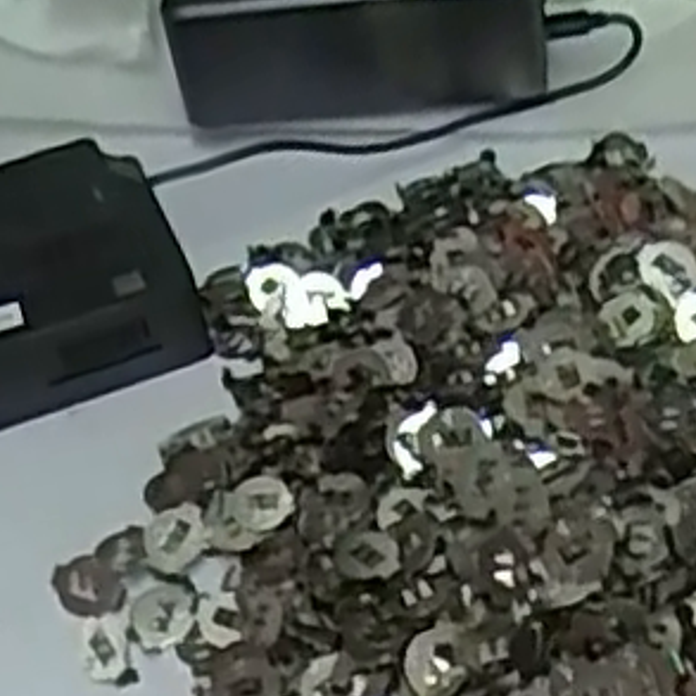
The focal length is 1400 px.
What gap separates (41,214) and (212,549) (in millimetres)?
125

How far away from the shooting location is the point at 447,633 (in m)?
0.34

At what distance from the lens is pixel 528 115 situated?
0.51 meters

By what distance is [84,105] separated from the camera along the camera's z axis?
548mm

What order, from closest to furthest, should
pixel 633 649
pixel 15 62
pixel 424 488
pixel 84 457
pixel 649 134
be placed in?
pixel 633 649 < pixel 424 488 < pixel 84 457 < pixel 649 134 < pixel 15 62

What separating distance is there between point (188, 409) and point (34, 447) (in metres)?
0.05

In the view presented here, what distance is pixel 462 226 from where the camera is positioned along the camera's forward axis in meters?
0.45

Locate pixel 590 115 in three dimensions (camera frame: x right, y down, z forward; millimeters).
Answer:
(88, -84, 510)

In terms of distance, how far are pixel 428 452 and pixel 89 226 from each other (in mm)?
132

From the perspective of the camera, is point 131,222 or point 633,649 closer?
point 633,649

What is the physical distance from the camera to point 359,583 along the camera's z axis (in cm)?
35.4

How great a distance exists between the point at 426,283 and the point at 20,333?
4.78 inches

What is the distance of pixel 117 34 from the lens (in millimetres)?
542

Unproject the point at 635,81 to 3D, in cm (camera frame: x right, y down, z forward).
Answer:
(10.5, -9.7, 51.5)

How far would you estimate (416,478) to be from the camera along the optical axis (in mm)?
374

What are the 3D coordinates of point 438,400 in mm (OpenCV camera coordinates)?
(25, 14, 383)

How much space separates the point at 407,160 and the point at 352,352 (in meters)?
0.12

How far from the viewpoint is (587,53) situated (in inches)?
20.09

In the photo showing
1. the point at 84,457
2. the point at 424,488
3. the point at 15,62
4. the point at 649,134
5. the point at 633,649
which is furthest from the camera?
the point at 15,62

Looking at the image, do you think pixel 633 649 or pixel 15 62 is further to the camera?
pixel 15 62

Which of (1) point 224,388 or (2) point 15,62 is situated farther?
(2) point 15,62

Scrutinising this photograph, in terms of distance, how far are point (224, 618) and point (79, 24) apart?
27.1cm

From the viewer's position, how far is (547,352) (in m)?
0.39
